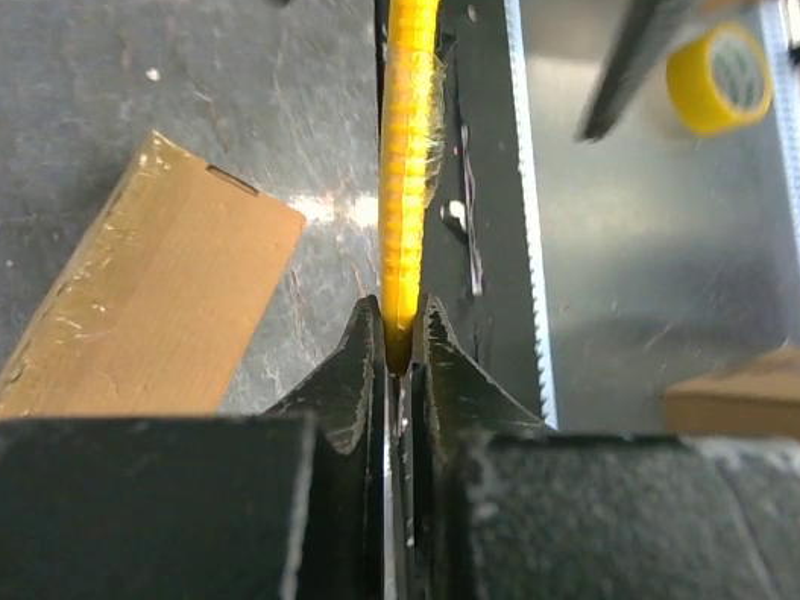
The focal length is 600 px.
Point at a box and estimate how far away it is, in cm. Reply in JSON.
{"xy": [141, 330], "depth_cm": 29.4}
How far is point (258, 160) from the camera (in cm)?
38.6
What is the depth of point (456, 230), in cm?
43.9
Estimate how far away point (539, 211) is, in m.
0.476
